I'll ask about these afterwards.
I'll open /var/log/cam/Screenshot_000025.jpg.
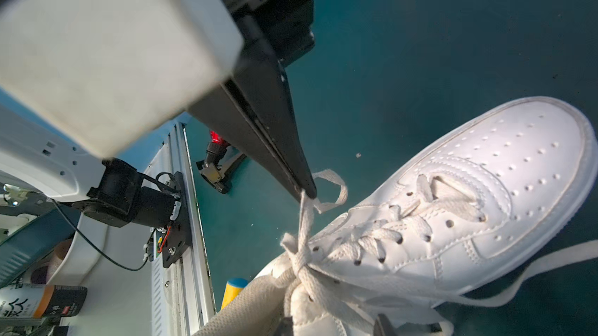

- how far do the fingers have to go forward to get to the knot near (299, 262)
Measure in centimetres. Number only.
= 2.9
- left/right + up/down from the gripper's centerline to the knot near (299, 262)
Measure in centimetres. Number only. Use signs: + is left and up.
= 1.3, 0.6
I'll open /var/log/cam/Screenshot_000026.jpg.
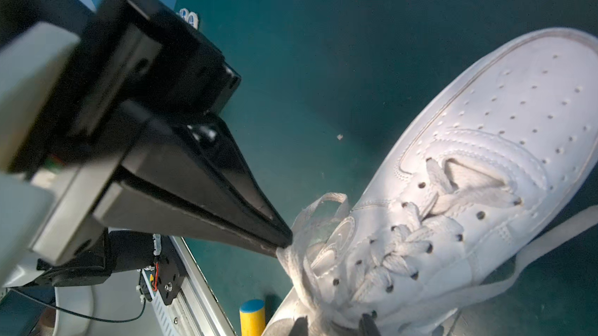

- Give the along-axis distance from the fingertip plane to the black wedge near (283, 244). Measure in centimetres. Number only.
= 4.1
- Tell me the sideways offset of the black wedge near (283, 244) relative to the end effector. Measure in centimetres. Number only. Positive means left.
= 2.3
